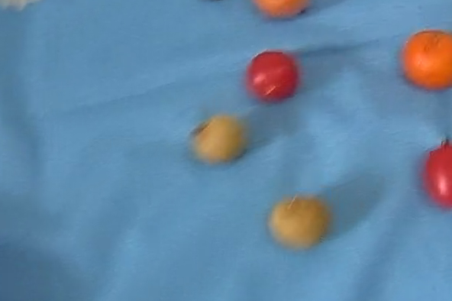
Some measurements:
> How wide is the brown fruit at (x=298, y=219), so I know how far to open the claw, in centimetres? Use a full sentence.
The brown fruit at (x=298, y=219) is approximately 2.9 cm in width.
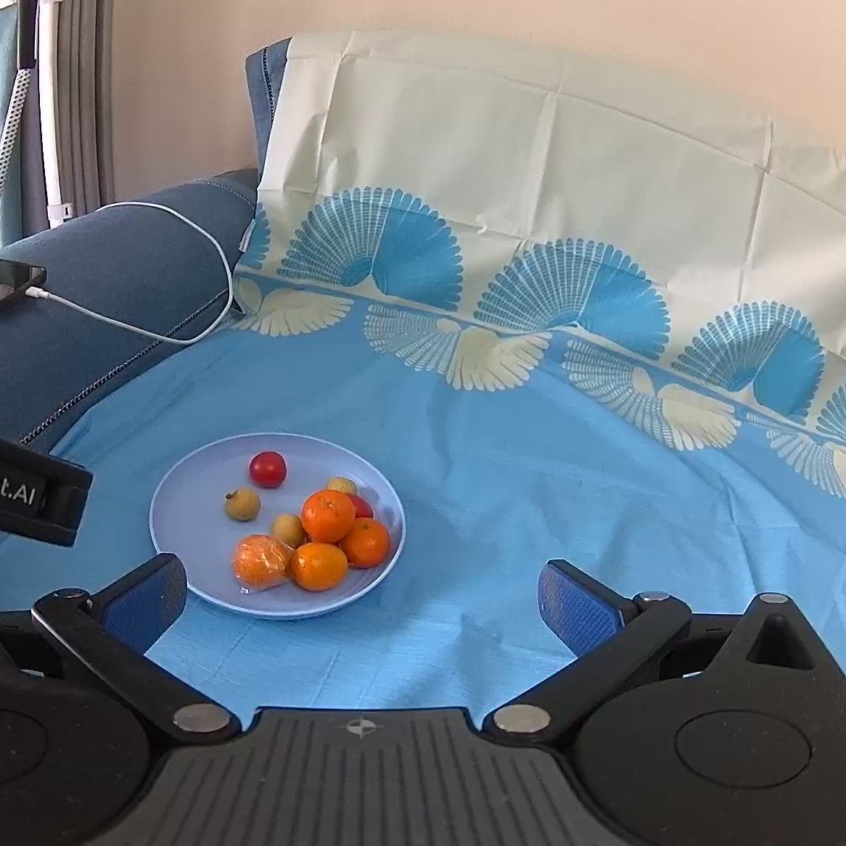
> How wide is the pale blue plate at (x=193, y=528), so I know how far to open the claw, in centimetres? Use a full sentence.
The pale blue plate at (x=193, y=528) is approximately 19.3 cm in width.
